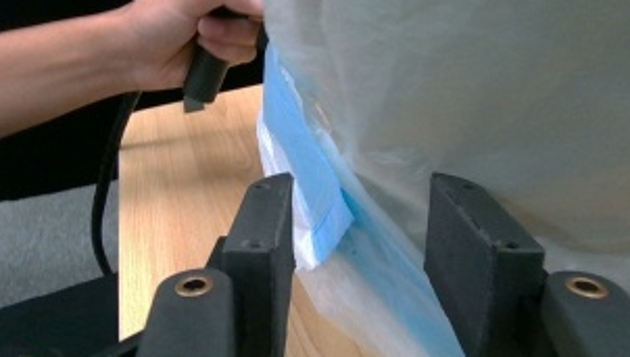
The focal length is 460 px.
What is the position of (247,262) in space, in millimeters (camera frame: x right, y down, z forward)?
(-11, 14, 75)

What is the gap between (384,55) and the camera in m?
0.111

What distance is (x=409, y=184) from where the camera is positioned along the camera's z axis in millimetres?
111

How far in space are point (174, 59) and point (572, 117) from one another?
0.842 ft

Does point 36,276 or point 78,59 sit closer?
point 78,59

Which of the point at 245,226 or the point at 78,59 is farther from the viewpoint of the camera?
the point at 78,59

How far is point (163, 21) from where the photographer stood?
0.912 feet

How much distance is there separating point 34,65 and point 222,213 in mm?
149

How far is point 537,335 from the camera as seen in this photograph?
69mm

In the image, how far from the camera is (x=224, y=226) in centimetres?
29.8

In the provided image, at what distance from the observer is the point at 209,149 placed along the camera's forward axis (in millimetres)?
395

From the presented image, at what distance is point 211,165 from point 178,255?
109mm

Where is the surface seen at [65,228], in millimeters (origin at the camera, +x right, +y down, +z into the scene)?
(-802, 162, 1466)

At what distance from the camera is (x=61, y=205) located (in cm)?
157.9

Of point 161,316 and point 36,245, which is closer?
point 161,316

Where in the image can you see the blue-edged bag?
(528,82)

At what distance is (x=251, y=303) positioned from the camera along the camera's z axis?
2.99 inches
